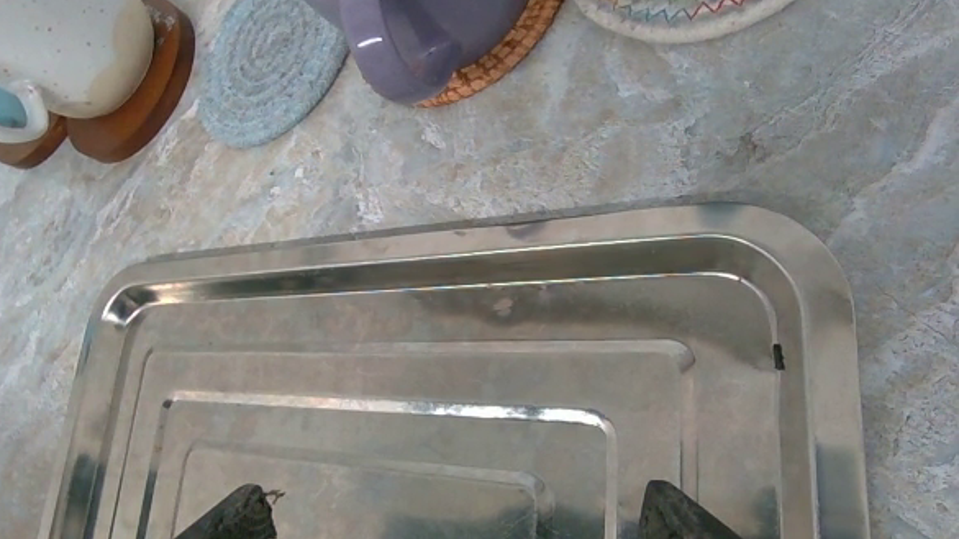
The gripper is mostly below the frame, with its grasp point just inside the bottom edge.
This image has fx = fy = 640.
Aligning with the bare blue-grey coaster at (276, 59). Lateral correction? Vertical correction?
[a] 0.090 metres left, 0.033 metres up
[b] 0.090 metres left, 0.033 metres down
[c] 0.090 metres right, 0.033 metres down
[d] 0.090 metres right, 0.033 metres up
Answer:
[a]
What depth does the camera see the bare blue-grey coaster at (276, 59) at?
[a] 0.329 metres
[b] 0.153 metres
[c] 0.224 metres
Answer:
[a]
